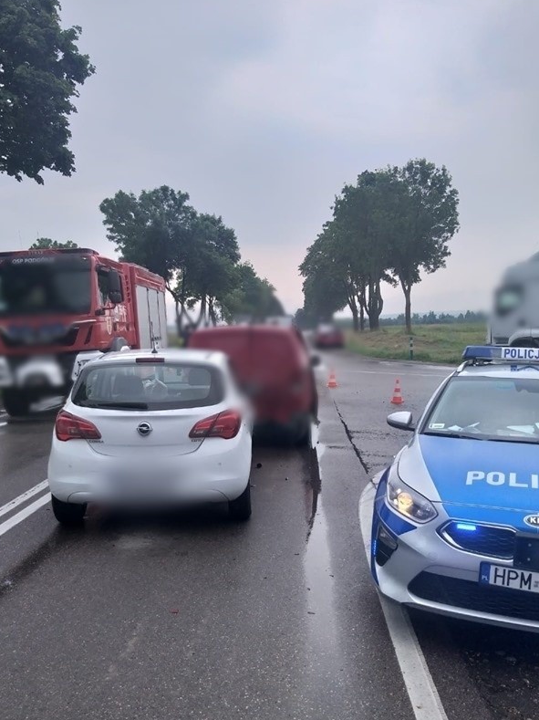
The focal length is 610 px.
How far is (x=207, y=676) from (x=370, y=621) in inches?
40.2

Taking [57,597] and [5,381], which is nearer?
[57,597]

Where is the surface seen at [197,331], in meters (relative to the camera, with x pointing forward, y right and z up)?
(6.70, -0.79, 0.31)

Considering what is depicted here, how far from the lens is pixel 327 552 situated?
4.47 metres

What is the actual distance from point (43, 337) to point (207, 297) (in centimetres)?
266

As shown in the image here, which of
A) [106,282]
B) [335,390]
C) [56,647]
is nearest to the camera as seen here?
[56,647]

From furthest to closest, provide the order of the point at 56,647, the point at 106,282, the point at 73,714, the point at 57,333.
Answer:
1. the point at 106,282
2. the point at 57,333
3. the point at 56,647
4. the point at 73,714

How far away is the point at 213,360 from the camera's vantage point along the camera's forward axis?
5.09 metres

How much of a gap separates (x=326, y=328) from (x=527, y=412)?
212 centimetres

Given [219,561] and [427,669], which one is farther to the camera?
[219,561]

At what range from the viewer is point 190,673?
291 centimetres

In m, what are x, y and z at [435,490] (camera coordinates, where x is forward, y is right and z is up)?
(3.30, 0.90, -0.71)

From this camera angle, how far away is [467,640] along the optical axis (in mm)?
3184

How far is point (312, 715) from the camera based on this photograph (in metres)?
2.57

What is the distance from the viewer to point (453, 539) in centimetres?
304

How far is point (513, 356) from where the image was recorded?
17.7ft

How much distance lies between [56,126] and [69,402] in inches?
439

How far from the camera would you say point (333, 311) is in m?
6.45

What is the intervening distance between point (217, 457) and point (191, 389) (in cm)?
62

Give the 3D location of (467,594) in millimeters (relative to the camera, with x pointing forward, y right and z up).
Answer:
(2987, 984, -1165)

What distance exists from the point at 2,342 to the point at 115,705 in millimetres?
8153

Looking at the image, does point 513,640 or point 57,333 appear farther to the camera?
point 57,333

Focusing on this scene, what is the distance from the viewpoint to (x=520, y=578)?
2864 millimetres
